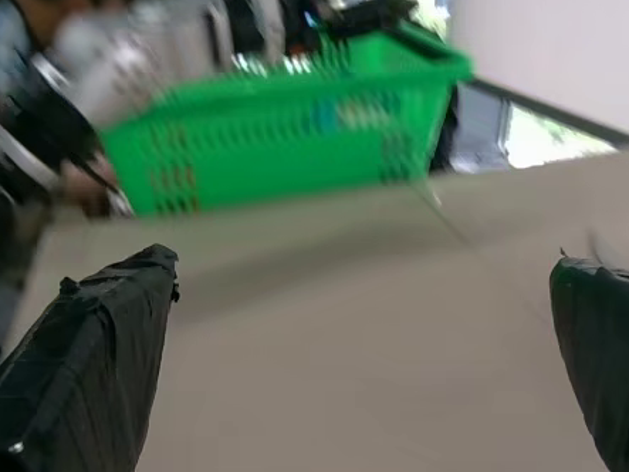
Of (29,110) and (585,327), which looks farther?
(29,110)

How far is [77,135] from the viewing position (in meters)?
0.37

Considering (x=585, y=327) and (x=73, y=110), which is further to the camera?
(x=73, y=110)

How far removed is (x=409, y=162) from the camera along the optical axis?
2.165 feet

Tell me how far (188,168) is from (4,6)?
530 millimetres

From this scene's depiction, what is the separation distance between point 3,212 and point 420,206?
383mm

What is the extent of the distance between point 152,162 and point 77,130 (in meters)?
0.22

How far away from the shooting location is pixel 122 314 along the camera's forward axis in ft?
0.25

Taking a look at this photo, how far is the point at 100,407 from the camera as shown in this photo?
0.220 feet

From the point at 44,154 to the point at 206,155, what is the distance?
0.785ft

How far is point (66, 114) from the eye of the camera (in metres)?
0.36

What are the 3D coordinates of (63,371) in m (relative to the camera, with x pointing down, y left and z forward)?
(0.015, 0.028, 0.061)

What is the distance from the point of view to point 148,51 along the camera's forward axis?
36.4 cm

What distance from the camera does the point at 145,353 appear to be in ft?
0.28

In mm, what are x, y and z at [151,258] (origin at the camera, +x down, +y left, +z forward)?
(4, 29, 99)

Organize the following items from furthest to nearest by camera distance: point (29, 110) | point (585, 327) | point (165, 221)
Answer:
point (165, 221), point (29, 110), point (585, 327)

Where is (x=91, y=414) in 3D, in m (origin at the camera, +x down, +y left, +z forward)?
(0.021, 0.026, 0.065)

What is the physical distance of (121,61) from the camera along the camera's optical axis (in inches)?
14.09

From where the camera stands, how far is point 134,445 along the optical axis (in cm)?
8.0

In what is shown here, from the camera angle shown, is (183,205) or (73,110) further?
(183,205)

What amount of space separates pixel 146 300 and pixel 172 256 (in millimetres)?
17

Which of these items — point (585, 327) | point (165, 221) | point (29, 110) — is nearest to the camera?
point (585, 327)
